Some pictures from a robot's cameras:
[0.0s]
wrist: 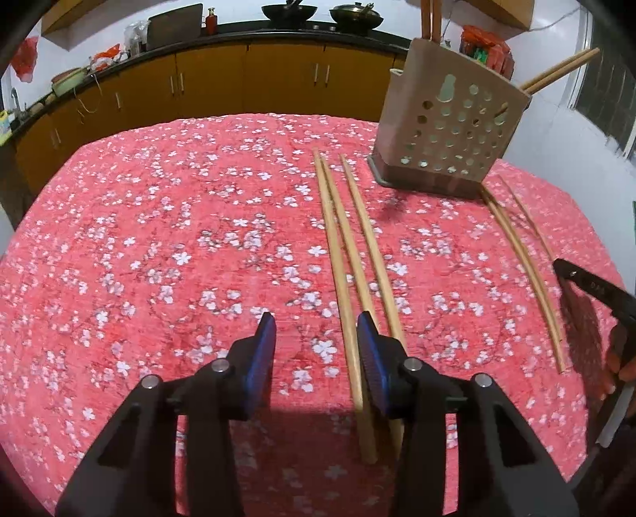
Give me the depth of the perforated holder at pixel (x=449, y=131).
Along the camera's viewing axis, the perforated holder at pixel (x=449, y=131) is 0.167 metres out.
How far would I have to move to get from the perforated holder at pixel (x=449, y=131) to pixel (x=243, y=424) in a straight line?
Measured point to point, the perforated holder at pixel (x=449, y=131) and pixel (x=243, y=424) are 0.250 metres apart.
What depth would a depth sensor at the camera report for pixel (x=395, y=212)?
The scene depth at pixel (x=395, y=212) is 0.194 metres.
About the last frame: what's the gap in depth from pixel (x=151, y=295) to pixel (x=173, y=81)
The offset in depth of pixel (x=173, y=81) relative to pixel (x=151, y=295) is 0.708 metres.
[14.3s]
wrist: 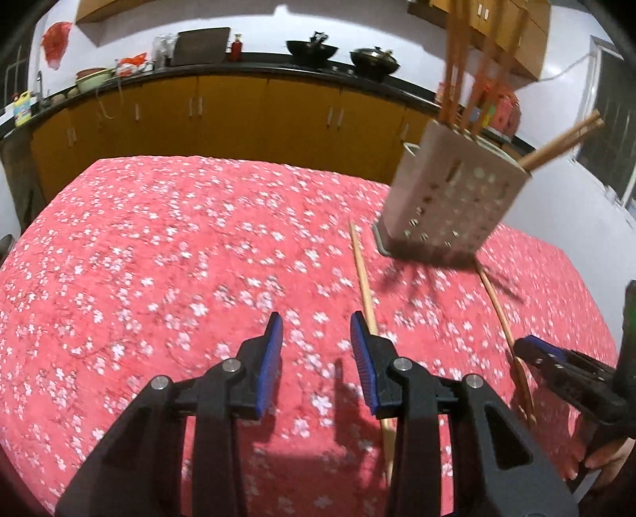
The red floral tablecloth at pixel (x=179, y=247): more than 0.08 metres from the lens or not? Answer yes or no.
yes
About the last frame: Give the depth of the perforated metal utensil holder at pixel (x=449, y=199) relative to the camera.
Along the camera's viewing axis, the perforated metal utensil holder at pixel (x=449, y=199) is 0.193 metres out.
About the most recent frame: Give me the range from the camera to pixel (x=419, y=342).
The range from the camera to pixel (x=419, y=342) is 0.176 metres.
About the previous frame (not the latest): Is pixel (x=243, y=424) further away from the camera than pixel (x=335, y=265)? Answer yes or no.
no
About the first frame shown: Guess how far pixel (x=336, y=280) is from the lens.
The distance between the lens and pixel (x=336, y=280) is 0.147 metres.
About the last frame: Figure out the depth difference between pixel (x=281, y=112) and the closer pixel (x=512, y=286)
Behind pixel (x=512, y=286), at a greater camera distance, sits pixel (x=281, y=112), by 0.825 metres.
